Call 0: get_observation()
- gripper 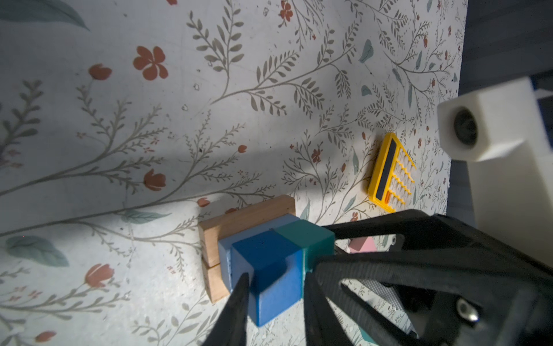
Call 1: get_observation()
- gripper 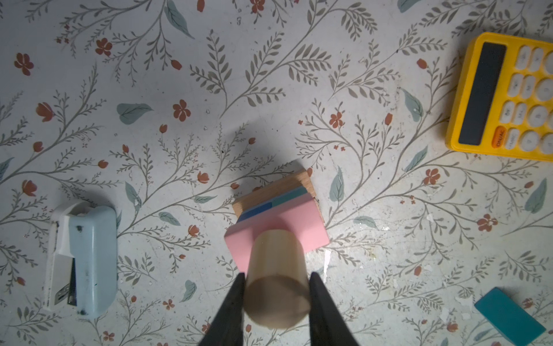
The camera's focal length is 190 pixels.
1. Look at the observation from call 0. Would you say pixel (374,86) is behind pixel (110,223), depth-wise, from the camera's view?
Yep.
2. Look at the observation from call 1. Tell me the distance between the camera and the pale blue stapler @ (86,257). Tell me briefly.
The pale blue stapler @ (86,257) sits about 17.3 centimetres away.
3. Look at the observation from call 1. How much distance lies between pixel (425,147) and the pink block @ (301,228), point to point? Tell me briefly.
approx 15.0 centimetres
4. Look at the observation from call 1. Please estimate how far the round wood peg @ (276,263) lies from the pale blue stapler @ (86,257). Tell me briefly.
Just about 19.4 centimetres.
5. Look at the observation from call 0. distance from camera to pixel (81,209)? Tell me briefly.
9.6 centimetres from the camera.
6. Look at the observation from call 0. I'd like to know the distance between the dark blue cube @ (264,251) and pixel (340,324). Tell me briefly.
Somewhere around 5.1 centimetres.
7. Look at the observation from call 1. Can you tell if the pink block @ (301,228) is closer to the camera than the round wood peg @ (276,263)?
Nope.
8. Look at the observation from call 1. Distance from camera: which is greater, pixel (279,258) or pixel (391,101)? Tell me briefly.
I think pixel (391,101).
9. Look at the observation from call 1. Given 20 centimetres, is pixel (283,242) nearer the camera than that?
Yep.
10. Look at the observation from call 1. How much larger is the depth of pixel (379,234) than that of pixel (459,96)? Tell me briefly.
About 3.8 centimetres.
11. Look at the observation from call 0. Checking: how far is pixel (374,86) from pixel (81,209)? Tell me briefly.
roughly 28.4 centimetres
